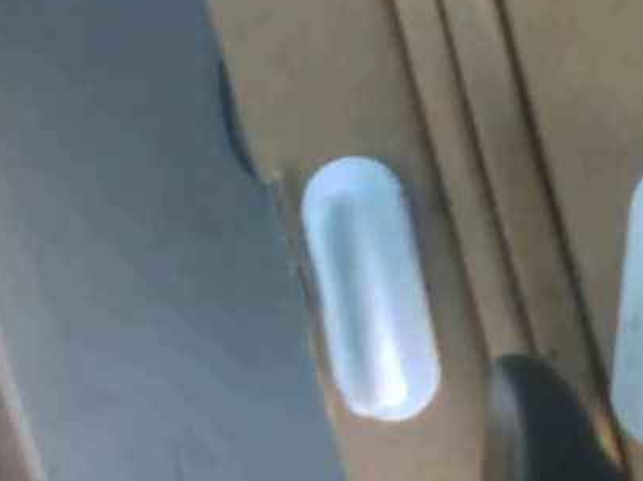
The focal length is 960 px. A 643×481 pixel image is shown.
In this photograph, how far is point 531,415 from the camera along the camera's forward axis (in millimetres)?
95

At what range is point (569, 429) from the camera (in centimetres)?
8.8

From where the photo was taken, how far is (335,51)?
5.69 inches

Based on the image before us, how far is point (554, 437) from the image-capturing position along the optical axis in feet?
0.284

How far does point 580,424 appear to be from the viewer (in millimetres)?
91

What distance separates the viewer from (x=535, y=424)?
92 millimetres

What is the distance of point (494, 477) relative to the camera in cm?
11.4
